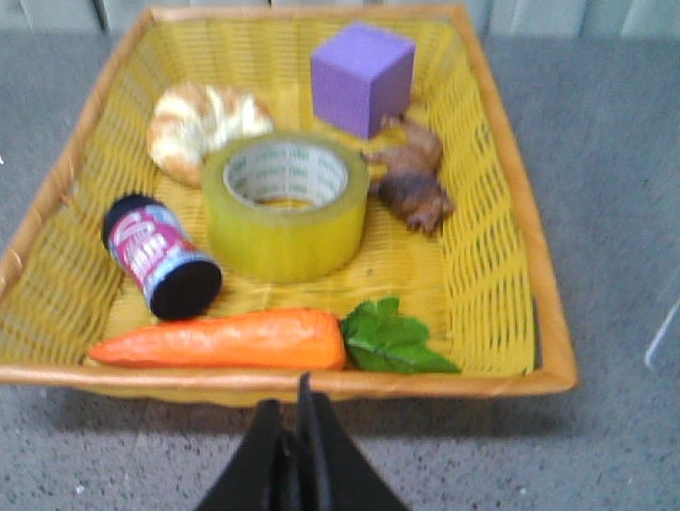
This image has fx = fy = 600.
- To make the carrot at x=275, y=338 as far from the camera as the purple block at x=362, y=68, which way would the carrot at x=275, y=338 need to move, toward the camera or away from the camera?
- away from the camera
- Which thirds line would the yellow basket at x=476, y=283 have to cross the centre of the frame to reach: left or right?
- left
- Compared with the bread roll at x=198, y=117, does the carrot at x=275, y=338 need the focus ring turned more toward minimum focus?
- yes
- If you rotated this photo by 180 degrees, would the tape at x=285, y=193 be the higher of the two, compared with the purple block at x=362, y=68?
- yes
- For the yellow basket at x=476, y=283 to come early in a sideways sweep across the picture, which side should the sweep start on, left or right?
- right
